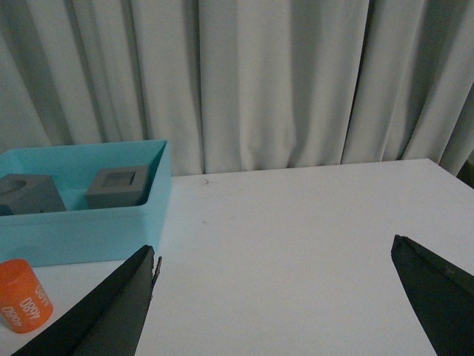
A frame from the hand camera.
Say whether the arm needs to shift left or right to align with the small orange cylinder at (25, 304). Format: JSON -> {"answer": "left"}
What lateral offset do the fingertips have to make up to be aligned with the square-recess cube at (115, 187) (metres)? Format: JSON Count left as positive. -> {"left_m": 0.210}
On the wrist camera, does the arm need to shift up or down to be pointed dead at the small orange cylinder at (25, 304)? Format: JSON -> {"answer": "down"}
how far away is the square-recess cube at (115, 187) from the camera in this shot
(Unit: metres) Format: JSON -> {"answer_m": 0.487}
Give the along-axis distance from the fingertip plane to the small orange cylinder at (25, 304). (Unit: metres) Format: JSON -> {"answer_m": 0.148}
